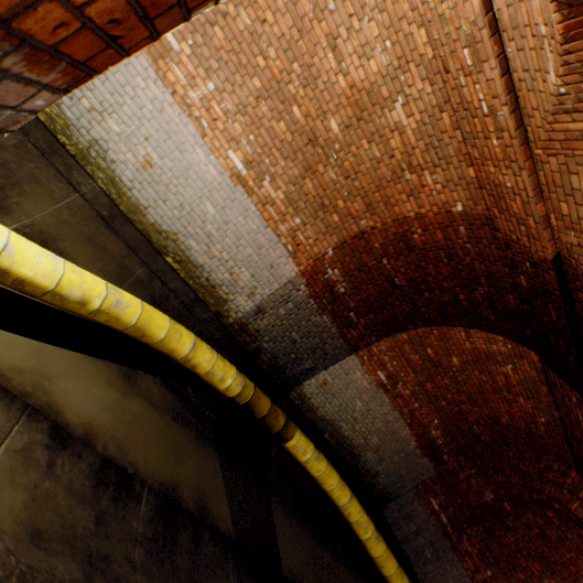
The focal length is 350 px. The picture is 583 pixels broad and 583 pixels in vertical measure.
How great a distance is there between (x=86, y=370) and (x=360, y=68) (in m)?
4.68

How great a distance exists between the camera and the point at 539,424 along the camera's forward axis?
22.7ft

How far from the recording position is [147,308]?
4150mm

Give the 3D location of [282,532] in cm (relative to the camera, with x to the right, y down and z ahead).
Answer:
(-12, 361, 518)

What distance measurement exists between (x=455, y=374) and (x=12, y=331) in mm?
7231

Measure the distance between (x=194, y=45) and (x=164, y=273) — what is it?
10.3 ft

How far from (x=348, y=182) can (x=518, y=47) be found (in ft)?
9.38

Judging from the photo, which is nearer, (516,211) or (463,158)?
(516,211)

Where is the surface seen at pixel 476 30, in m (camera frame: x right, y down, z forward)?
(1.51, -2.12, 2.84)

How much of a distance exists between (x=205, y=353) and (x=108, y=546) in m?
2.52

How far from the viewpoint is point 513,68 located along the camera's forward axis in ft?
9.40

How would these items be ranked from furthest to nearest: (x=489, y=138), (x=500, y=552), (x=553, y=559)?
(x=500, y=552) → (x=553, y=559) → (x=489, y=138)

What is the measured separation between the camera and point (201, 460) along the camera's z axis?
4.55 m

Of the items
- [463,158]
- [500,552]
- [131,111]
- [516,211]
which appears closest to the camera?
[516,211]

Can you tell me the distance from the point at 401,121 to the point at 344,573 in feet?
24.3

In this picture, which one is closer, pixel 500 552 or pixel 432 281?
pixel 432 281

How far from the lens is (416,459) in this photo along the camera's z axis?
27.9 feet

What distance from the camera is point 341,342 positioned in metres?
6.84

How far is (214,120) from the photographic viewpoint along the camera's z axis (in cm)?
508

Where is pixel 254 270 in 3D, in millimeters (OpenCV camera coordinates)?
(-618, -342, 6025)

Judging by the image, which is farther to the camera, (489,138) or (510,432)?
(510,432)

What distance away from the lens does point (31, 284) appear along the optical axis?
10.1 ft

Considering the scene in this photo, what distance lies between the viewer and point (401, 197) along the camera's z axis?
5.21m
